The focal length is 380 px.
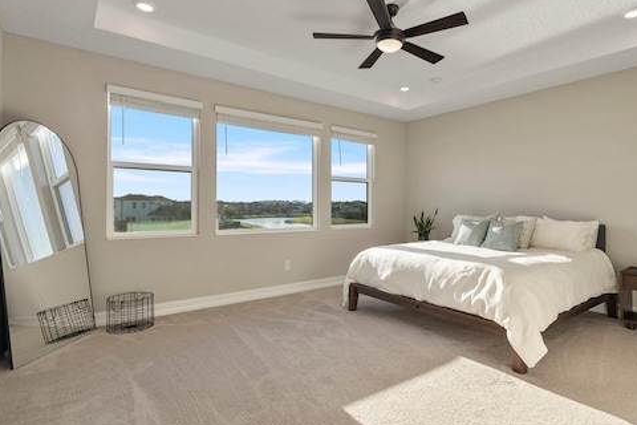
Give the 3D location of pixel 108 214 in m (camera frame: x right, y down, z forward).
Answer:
(-1.92, 0.01, 3.78)

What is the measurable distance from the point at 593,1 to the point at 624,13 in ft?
1.21

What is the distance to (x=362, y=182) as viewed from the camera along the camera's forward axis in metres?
5.64

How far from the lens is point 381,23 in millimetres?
2631

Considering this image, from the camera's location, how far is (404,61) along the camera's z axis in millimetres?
4038

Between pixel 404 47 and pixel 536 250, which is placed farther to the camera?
pixel 536 250

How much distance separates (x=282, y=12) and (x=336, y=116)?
220 cm

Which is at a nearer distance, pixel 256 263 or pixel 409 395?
pixel 409 395

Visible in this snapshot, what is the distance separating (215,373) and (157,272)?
171 cm

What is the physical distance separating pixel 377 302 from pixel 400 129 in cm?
295

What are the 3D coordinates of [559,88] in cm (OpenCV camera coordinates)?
(274, -141, 407)

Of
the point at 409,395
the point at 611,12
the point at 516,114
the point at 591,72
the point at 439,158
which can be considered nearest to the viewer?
the point at 409,395

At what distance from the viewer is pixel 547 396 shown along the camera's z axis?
2.14m

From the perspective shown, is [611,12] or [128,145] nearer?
[611,12]

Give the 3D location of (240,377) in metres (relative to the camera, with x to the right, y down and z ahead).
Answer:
(-0.48, 1.06, 2.55)

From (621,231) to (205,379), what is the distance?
3.99 meters

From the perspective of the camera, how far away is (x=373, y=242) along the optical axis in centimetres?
570

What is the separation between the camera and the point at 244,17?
10.6 ft

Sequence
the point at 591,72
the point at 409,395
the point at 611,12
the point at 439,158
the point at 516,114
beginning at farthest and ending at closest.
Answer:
the point at 439,158
the point at 516,114
the point at 591,72
the point at 611,12
the point at 409,395

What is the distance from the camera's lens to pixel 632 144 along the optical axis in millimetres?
3487

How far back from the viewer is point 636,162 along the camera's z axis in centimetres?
347

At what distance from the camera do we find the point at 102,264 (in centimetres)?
373

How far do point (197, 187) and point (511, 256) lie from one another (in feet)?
10.6
